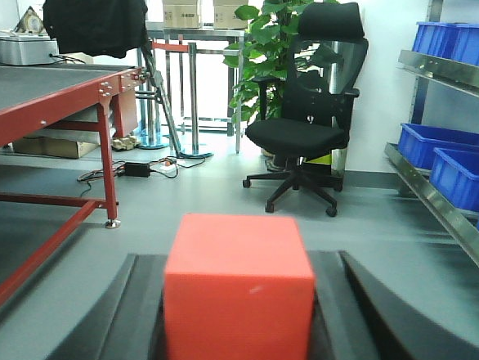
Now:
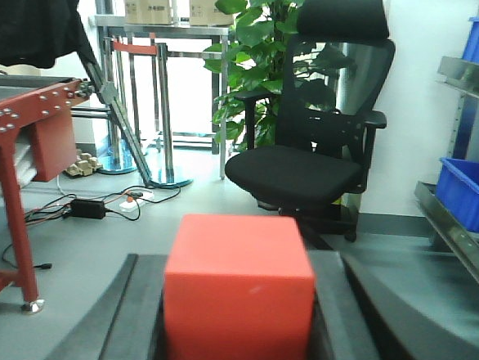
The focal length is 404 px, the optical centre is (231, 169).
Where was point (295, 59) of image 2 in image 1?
[296, 55]
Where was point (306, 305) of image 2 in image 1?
on the gripper
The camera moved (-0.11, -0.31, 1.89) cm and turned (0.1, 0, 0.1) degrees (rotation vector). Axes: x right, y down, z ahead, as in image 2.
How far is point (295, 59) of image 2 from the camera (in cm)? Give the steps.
In image 1: (296, 55)
Lens distortion: small
With the camera's turn undone = (296, 55) rotated by (-0.1, 0, -0.1) degrees = (296, 56)
Disparity in y = 56 - 59 = -3 px, too small to triangulate
Depth ≈ 192.7 cm
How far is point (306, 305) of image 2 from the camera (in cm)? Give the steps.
In image 1: it moves with the camera, so can't triangulate
Depth ≈ 8.2 cm
